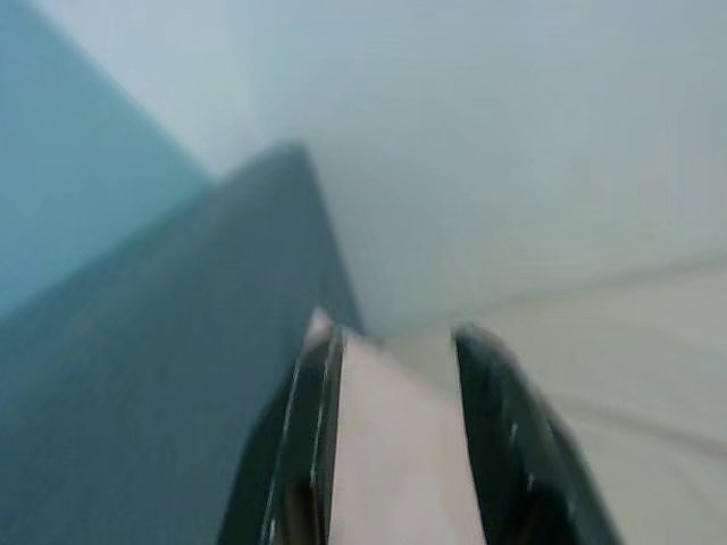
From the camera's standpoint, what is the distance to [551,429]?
7.1 centimetres

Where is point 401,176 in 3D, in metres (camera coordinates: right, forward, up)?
(0.063, 0.856, 0.174)

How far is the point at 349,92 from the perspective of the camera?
0.82 m

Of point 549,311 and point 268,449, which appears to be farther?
point 549,311

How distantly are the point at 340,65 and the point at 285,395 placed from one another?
82.3 centimetres

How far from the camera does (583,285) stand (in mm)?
934

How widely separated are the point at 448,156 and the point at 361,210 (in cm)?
18.8

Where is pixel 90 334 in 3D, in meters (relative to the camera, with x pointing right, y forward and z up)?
(-0.148, 0.245, -0.034)

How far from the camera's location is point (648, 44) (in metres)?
0.81

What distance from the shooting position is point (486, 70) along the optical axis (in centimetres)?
81.1

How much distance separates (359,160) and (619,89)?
48.5 cm

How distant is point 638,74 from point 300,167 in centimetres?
62.9

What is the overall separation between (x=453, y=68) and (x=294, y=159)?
0.32 meters

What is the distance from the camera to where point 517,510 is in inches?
2.61

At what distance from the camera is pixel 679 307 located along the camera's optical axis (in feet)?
2.75

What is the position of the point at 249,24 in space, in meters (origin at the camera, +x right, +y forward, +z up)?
(-0.204, 0.792, 0.424)

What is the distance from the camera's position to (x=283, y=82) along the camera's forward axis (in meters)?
0.82

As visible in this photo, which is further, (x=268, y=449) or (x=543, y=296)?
(x=543, y=296)

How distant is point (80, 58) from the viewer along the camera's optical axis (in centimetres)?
40.0

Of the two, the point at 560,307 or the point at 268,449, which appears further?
the point at 560,307

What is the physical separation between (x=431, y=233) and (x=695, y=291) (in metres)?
0.51
